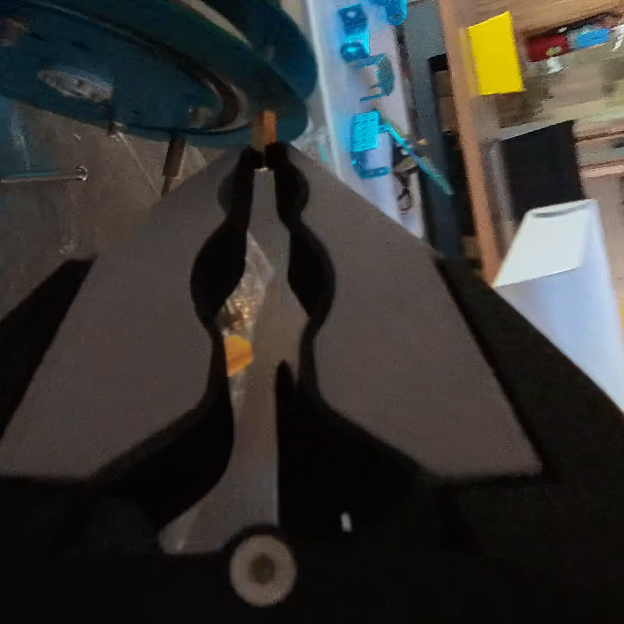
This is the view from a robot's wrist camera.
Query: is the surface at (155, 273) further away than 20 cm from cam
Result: No
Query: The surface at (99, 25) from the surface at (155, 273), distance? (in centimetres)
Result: It comes to 5.5 cm.
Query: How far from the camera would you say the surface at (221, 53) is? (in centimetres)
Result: Looks like 10.9 cm.
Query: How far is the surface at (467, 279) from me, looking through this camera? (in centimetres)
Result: 9.4 cm from the camera.
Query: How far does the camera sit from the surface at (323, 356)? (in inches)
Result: It's about 3.2 in away.
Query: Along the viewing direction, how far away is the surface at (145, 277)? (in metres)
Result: Roughly 0.089 m.
